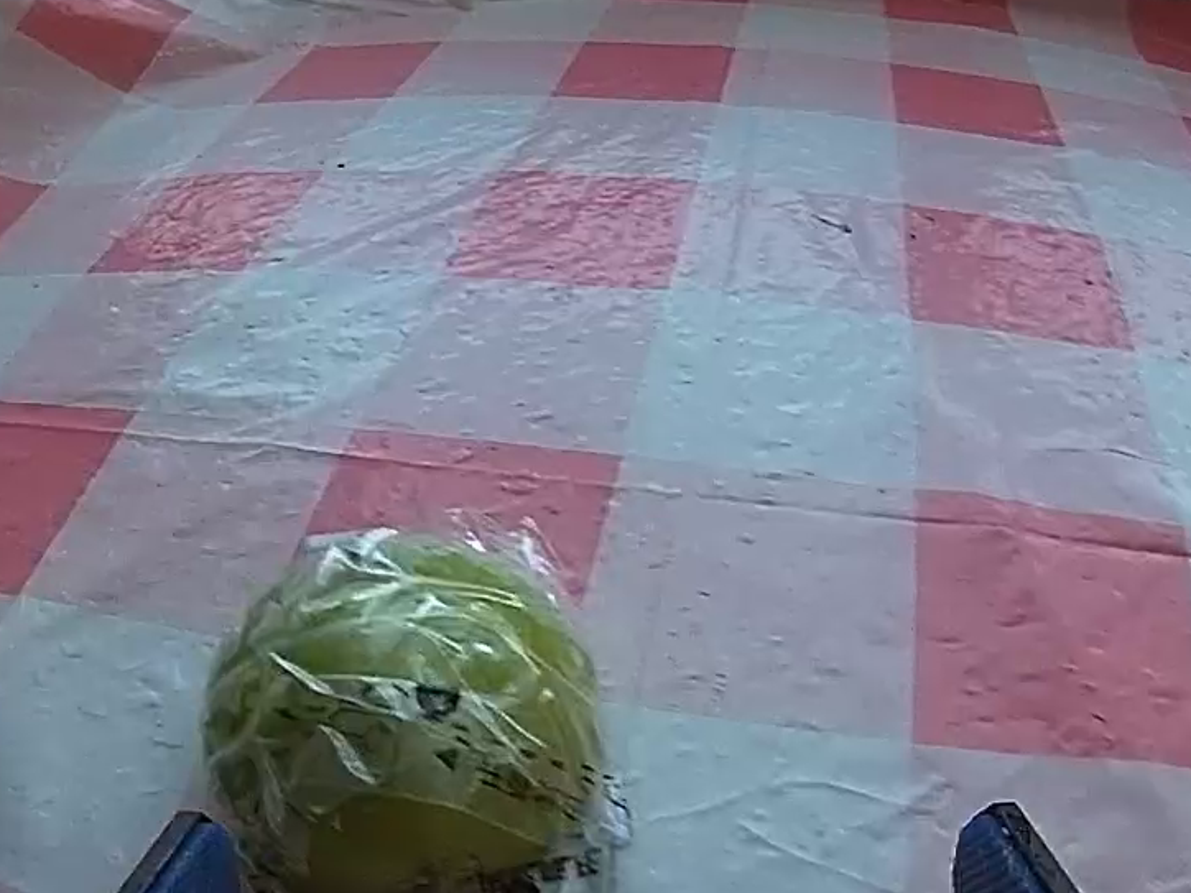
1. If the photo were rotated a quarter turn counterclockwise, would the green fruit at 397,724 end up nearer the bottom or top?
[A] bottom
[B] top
[A]
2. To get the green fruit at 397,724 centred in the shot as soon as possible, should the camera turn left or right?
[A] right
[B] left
[B]
